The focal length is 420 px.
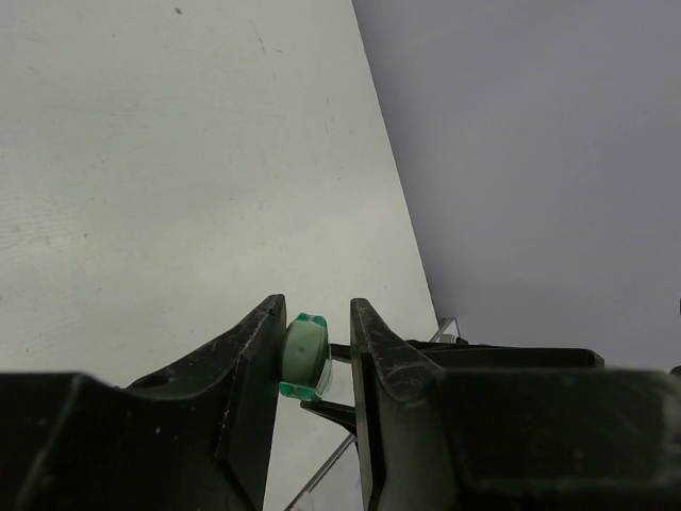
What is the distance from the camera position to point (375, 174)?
0.656 metres

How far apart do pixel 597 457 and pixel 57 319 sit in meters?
0.310

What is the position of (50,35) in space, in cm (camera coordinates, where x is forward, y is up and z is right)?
(29.2, 15.8, -19.9)

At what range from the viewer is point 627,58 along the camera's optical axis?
56.7 centimetres

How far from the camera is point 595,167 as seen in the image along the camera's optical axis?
61.9 cm

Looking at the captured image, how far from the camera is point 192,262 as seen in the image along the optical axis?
35.9 cm

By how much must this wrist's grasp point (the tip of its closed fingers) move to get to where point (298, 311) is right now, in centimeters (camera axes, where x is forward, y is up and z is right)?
(31.0, -4.0, -3.2)

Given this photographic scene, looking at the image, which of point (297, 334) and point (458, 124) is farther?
point (458, 124)

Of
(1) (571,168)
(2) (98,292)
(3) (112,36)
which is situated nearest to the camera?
(2) (98,292)

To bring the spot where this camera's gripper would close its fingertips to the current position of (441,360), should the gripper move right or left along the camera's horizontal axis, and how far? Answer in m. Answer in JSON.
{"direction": "right", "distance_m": 0.055}

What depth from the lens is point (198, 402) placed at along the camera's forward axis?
0.057m

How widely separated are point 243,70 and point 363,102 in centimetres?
26.3

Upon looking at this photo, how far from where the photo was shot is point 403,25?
27.91 inches

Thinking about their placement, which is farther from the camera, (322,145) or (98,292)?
(322,145)

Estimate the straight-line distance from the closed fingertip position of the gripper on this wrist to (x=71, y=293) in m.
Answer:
0.212

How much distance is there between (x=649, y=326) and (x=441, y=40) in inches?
21.98

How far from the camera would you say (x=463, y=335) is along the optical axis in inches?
31.53

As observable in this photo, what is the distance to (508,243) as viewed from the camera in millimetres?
714

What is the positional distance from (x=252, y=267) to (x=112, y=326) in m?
0.148

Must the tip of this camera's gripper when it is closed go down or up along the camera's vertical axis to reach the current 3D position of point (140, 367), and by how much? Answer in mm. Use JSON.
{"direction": "down", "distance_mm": 63}

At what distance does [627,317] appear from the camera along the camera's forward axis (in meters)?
0.647

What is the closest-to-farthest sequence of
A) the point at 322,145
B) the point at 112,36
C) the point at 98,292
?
the point at 98,292 → the point at 112,36 → the point at 322,145

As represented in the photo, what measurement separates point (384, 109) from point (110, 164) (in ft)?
1.841

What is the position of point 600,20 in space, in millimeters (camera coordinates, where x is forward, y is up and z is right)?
(573, 331, 372)

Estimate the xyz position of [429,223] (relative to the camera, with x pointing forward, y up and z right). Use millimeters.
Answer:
(778, 68, 180)

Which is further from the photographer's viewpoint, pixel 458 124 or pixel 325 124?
pixel 458 124
